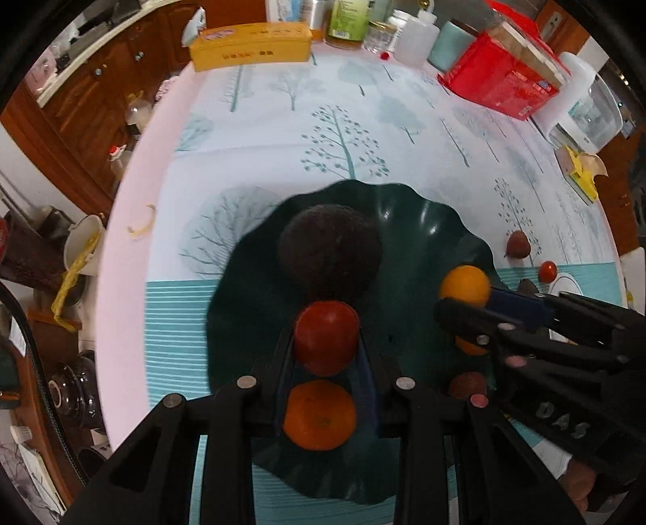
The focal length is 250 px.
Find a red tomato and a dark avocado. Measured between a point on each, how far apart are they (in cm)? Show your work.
Red tomato: at (326, 337), depth: about 9.8 cm
Dark avocado: at (329, 253), depth: about 12.3 cm
Gap across the image: about 3.6 cm
Depth gap = 12.3 - 9.8 = 2.5 cm
Straight-line distance = sqrt(gap across the image^2 + depth gap^2) = sqrt(3.6^2 + 2.5^2) = 4.4 cm
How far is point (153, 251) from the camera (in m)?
0.17
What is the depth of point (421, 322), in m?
0.17
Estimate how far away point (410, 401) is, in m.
0.07
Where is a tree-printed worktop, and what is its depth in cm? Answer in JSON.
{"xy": [343, 121], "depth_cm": 23.2}
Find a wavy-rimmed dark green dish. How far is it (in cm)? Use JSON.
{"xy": [424, 218], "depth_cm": 18.4}
